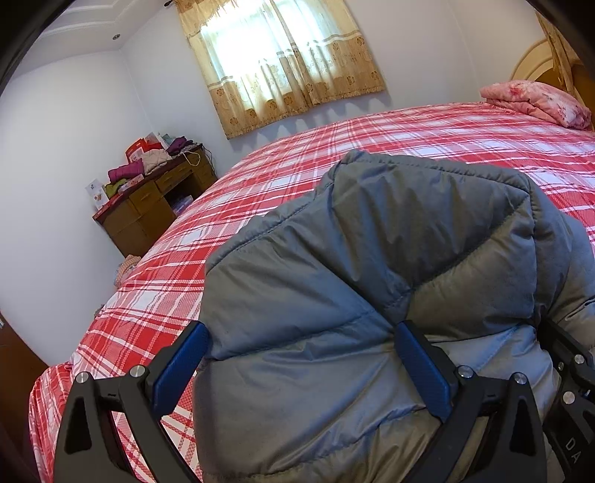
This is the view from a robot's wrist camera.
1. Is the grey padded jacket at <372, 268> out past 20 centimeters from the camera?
no
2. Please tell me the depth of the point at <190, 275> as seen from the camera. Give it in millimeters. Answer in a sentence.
In this image, the depth of the point at <190, 275> is roughly 307 millimeters.
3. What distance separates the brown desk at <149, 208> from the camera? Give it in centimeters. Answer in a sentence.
The z-distance from the camera to the brown desk at <149, 208> is 136.0 centimeters.
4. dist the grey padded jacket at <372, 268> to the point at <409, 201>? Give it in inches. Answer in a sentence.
The point at <409, 201> lies at a distance from the grey padded jacket at <372, 268> of about 1.4 inches.
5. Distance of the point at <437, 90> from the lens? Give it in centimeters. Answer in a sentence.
The distance from the camera to the point at <437, 90> is 129.8 centimeters.
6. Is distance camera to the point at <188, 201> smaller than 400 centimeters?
yes
